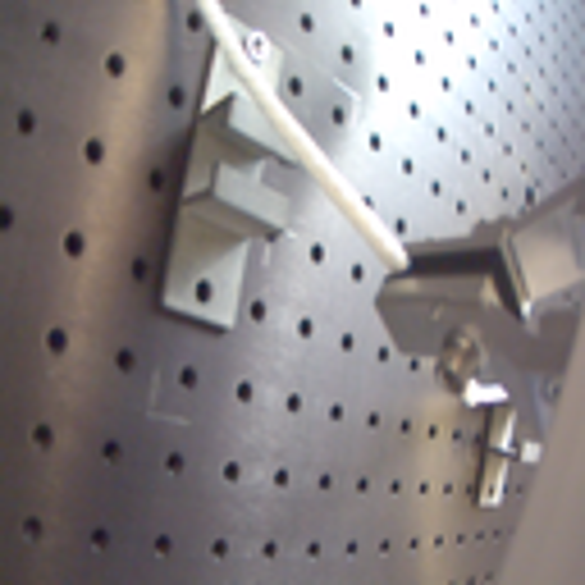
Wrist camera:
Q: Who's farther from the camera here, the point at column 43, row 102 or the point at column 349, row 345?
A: point at column 349, row 345
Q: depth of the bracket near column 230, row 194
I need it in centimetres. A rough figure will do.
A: 14
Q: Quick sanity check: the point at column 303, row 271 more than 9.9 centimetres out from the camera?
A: yes
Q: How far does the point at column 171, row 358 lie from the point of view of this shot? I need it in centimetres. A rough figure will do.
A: 16
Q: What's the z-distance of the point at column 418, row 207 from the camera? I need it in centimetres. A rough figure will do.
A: 24
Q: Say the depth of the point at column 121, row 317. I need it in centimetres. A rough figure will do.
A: 15
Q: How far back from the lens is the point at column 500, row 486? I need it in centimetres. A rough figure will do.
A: 29
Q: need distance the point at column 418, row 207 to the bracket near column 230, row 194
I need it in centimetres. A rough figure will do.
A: 12
